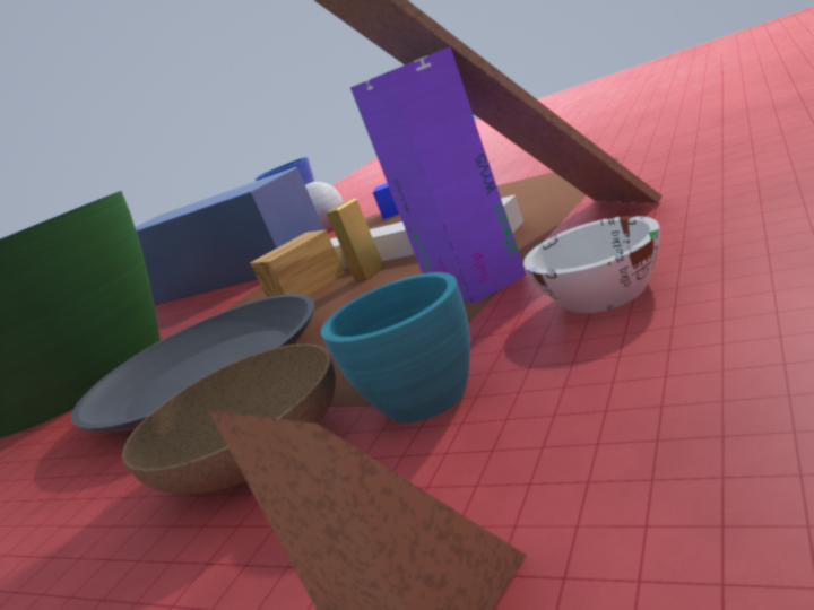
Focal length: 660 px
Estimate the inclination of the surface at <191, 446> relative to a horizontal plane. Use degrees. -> 33 degrees
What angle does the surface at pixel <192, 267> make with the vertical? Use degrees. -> 0 degrees
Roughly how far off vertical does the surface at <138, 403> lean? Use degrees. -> 90 degrees
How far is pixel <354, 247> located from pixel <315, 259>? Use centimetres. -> 5.0cm
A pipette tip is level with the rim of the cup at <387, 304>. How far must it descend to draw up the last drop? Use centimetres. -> 3.8cm
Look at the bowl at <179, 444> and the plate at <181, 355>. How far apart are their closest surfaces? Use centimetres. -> 0.9cm
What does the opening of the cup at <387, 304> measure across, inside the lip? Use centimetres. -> 5.3cm
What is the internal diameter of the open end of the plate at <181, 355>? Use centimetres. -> 15.3cm
